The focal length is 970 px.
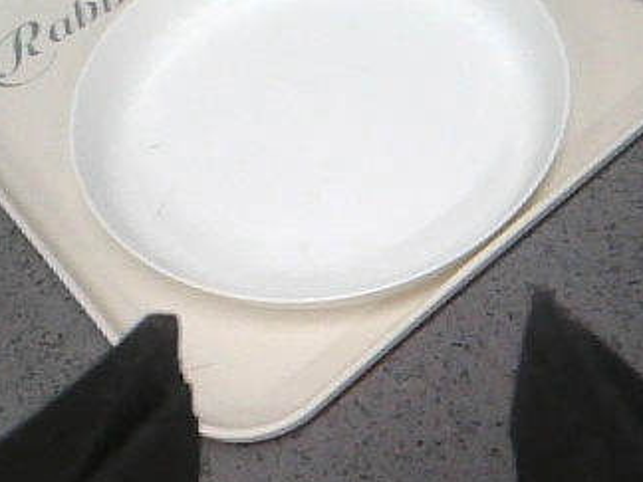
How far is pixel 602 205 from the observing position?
33.2 centimetres

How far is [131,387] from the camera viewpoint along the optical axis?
9.8 centimetres

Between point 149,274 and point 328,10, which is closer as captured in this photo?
point 149,274

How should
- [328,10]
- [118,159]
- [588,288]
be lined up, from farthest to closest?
[328,10] > [118,159] > [588,288]

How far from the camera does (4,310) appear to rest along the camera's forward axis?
0.343 metres

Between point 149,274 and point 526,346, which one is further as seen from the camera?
point 149,274

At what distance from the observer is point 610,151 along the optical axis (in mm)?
333

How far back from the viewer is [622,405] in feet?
0.306

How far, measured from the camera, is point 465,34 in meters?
0.379

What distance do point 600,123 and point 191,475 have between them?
27.1 cm

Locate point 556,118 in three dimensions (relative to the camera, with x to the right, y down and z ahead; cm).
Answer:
(8.3, -4.3, 33.8)

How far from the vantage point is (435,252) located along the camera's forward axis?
0.323m

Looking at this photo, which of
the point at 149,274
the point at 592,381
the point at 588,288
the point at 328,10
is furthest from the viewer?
the point at 328,10

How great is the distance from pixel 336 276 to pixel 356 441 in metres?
0.056

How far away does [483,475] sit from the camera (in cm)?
28.9

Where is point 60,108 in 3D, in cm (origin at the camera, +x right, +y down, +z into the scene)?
(-10.4, -5.3, 39.1)

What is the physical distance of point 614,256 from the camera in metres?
0.321

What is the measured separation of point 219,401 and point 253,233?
62mm

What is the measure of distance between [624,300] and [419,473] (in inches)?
3.39

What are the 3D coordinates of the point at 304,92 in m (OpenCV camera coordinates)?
(-0.007, -0.058, 0.375)

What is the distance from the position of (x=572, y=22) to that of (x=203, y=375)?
19.8 centimetres

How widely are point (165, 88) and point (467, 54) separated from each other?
12.0cm

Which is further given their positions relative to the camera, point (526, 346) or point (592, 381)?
point (526, 346)
